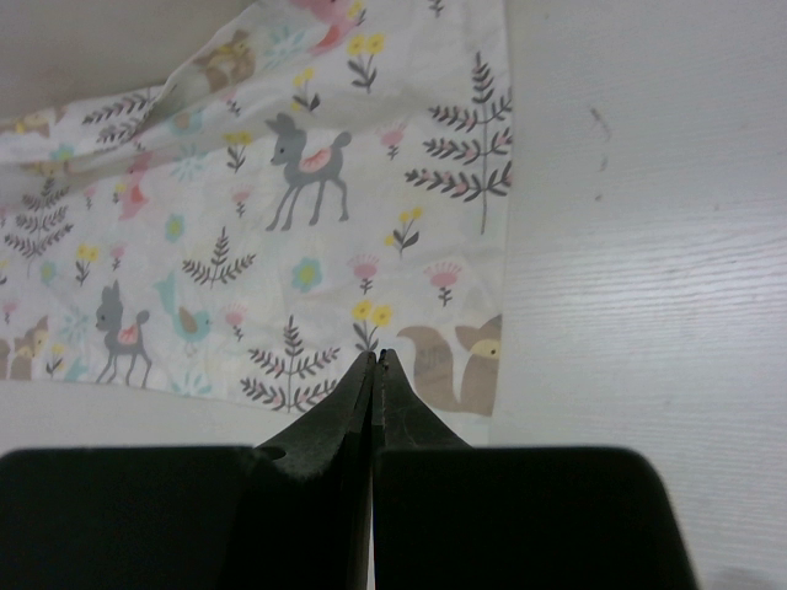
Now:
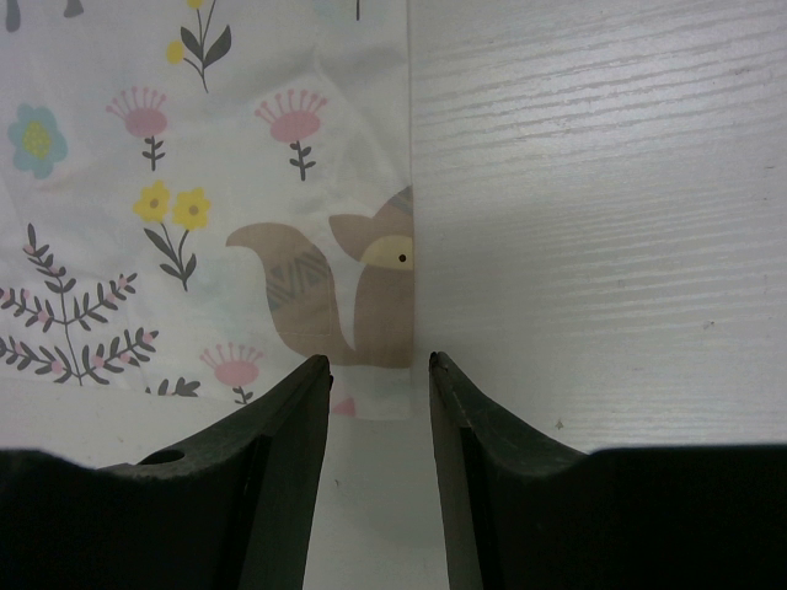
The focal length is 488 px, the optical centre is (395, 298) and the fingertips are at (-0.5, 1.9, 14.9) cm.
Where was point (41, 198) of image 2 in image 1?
[301, 303]
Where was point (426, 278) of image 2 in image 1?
[505, 365]
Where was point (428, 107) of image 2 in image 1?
[513, 276]
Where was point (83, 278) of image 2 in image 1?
[308, 348]
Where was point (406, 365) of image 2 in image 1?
[489, 415]
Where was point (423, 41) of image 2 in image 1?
[513, 245]
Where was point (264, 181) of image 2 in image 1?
[423, 304]
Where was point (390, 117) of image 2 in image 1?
[493, 279]
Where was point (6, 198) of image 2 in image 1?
[282, 301]
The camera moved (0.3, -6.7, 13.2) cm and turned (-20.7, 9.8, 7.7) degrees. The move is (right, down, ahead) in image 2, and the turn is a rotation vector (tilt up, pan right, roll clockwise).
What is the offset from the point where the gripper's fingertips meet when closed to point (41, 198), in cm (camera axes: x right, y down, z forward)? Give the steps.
Same point in image 1: (301, 303)
Lens distortion: small
With the camera's turn undone = (301, 303) rotated by (20.7, -9.8, -7.7) degrees = (190, 136)
Parallax in x = 190 - 41 = 149 px
Pixels from centre = 190 - 395 = -205 px
Depth = (focal length * move right - pixels from centre * move ahead) / parallax = (488 * 0.3 - (-205) * 13.2) / 149 = (146.4 - (-2706)) / 149 = 2852.4 / 149 = 19.1 cm
Right of the camera: about -14.1 cm
Down from the camera: about -4.0 cm
From the fingertips = (right, down, depth) - fingertips = (-14.1, -4.0, 19.1) - (-0.5, 1.9, 14.9) = (-13.6, -5.9, 4.2) cm
Is that point where the fingertips would close? no
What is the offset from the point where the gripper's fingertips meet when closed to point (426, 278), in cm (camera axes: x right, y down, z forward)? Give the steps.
Same point in image 1: (505, 365)
Lens distortion: small
With the camera's turn undone = (505, 365) rotated by (20.7, -9.8, -7.7) degrees = (416, 177)
Parallax in y = 177 - 278 = -101 px
Pixels from centre = 177 - 298 = -121 px
Depth = (focal length * move down - pixels from centre * move ahead) / parallax = (488 * (-6.7) - (-121) * 13.2) / (-101) = (-3269.6 - (-1597.2)) / (-101) = -1672.4 / (-101) = 16.6 cm
Right of the camera = (x - centre x) * depth / focal length = (426 - 395) * 16.6 / 488 = 1.1 cm
Down from the camera = (y - centre y) * depth / focal length = (278 - 298) * 16.6 / 488 = -0.7 cm
From the fingertips = (right, down, depth) - fingertips = (1.1, -0.7, 16.6) - (-0.5, 1.9, 14.9) = (1.6, -2.6, 1.7) cm
Is that point where the fingertips would close? no
